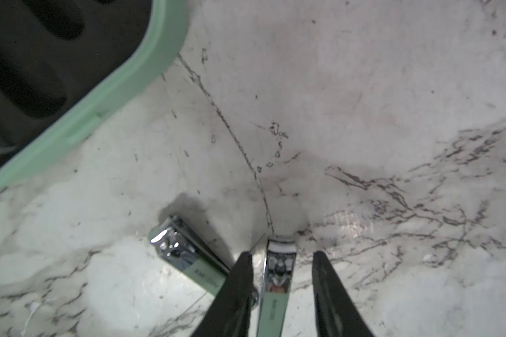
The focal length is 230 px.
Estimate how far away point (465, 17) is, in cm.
9.1
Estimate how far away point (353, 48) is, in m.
0.091
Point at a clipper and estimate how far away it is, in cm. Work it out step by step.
Location: (276, 292)
Edges: (261, 292), (289, 295)
Size in pixels = √((289 - 261)² + (295 - 292)²) = 28 px
Physical size ≈ 1.2 cm
Depth = focal length × physical size / size in pixels = 230 × 1.2 / 28 = 9.9 cm
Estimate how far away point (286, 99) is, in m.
0.092
